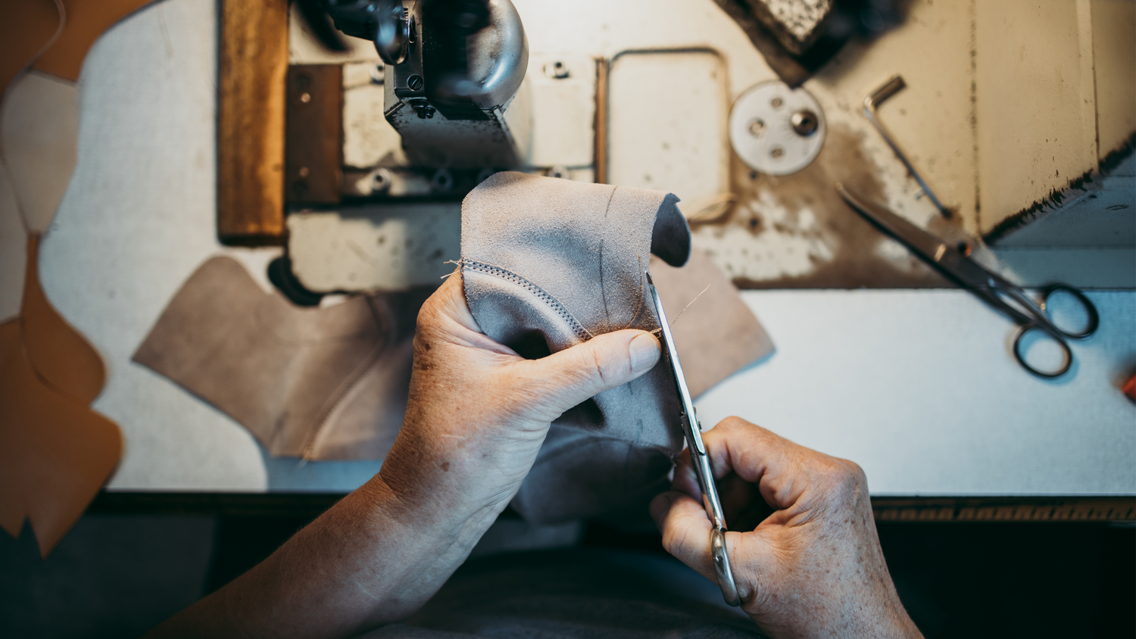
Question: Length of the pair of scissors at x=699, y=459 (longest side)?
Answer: ~0.179 metres

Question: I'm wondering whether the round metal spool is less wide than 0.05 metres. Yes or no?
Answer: no

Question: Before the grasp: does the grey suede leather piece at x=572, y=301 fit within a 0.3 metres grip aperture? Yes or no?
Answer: yes

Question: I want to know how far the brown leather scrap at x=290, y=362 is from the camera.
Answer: ~0.464 metres

